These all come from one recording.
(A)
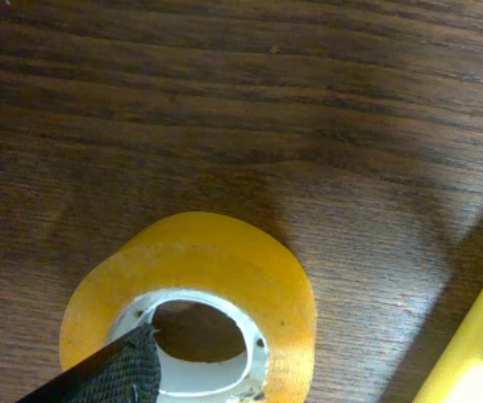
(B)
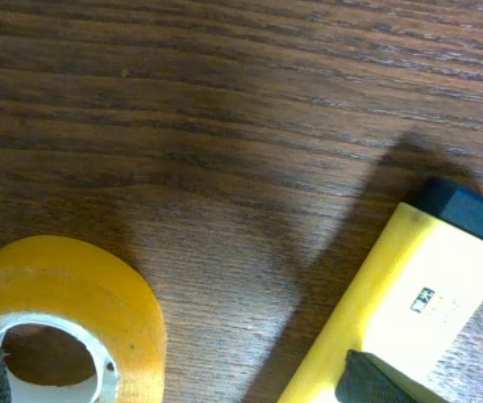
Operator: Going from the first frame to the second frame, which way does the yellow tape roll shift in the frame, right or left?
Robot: Left
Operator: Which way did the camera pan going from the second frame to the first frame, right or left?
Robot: Left
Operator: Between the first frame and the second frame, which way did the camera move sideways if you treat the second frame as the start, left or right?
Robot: Left
